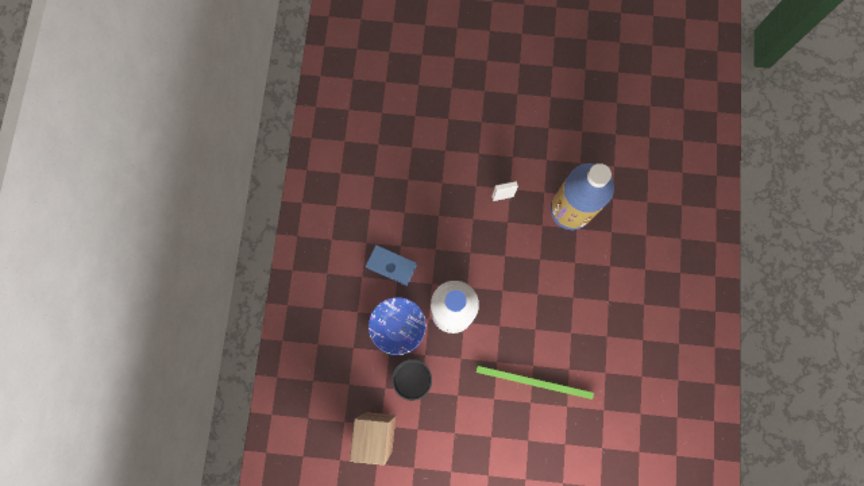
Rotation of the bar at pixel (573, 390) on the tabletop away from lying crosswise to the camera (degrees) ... 13
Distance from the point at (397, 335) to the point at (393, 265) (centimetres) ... 11.3
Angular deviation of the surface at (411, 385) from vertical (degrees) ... 90
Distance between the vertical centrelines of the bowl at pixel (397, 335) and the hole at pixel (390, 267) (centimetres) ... 9.6
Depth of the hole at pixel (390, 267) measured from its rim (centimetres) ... 0.8
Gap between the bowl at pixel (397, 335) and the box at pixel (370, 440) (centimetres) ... 9.1
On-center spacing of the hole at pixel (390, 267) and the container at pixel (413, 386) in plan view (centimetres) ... 18.0
